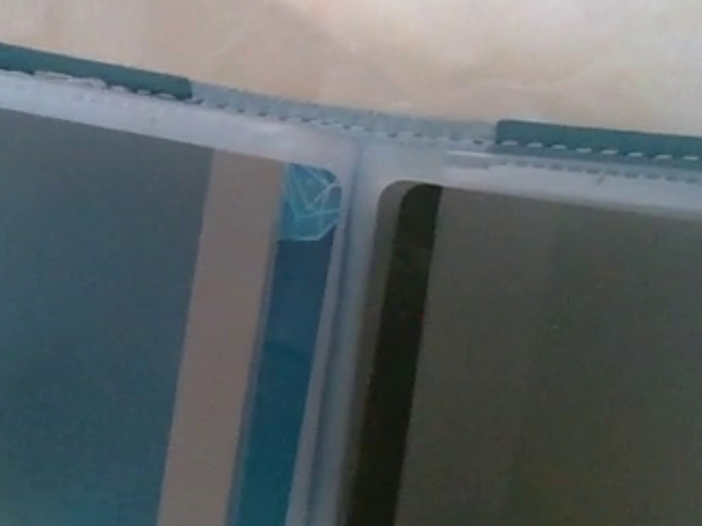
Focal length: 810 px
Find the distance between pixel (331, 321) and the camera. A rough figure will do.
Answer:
10 cm.
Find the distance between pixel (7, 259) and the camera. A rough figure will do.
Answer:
9 cm.
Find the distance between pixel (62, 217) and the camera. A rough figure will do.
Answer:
9 cm.
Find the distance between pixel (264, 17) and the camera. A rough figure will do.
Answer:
12 cm.
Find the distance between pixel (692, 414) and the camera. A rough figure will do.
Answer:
10 cm.
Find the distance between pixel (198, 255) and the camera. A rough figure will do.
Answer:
9 cm.
